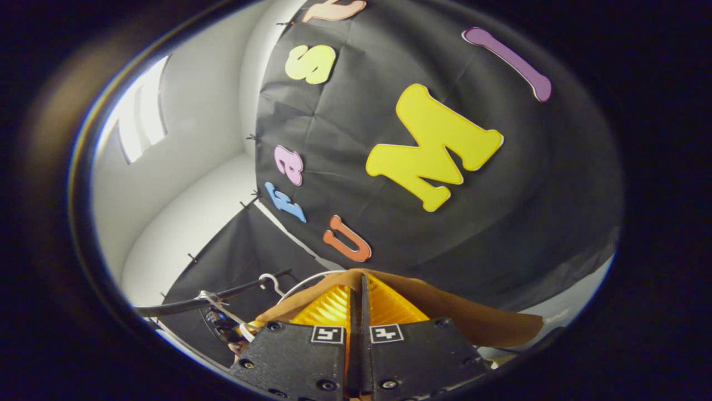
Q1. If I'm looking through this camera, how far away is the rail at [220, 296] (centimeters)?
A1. 19.7

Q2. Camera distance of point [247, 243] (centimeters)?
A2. 102.0

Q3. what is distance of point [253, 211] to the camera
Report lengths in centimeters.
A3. 114.1

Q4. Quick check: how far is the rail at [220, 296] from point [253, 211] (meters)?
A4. 1.079

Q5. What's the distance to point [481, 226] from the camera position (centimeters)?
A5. 46.3

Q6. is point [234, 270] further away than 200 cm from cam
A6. No

